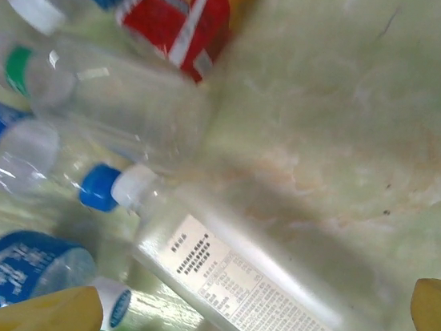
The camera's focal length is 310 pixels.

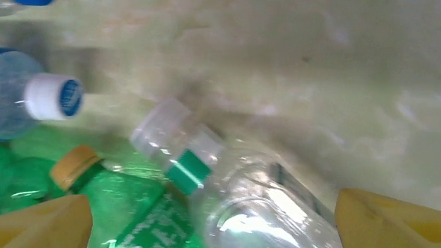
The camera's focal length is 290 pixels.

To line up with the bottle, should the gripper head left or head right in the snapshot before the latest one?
Right.
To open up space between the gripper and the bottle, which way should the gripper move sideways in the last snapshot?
Right.
